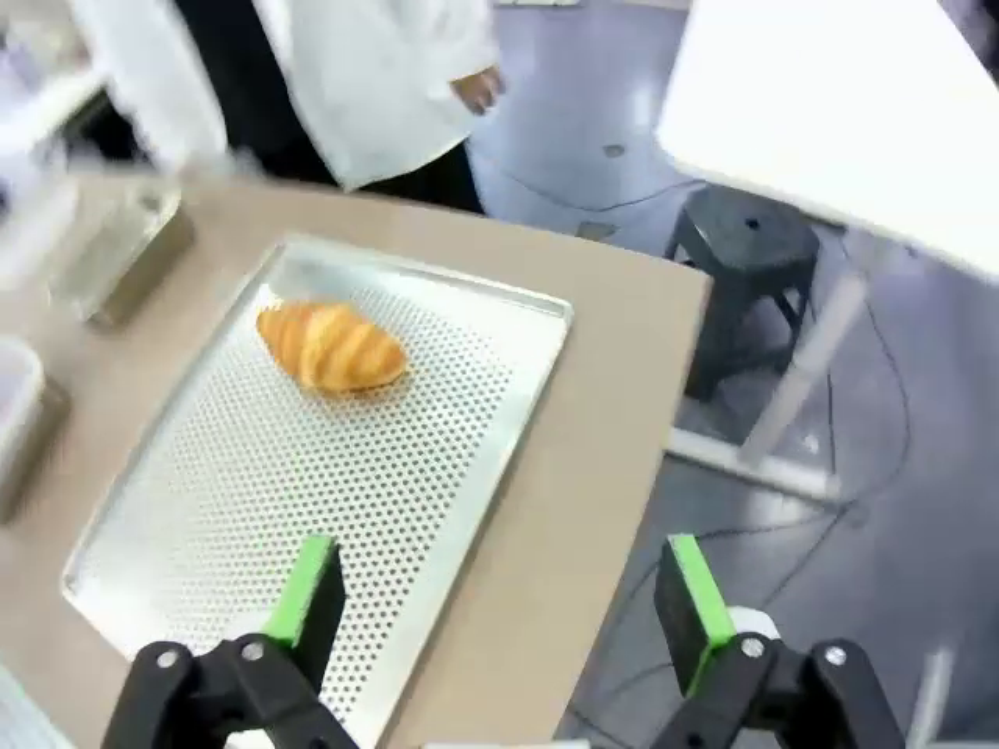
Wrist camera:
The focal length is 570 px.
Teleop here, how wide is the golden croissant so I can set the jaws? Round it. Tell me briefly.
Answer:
Probably around 7 cm.
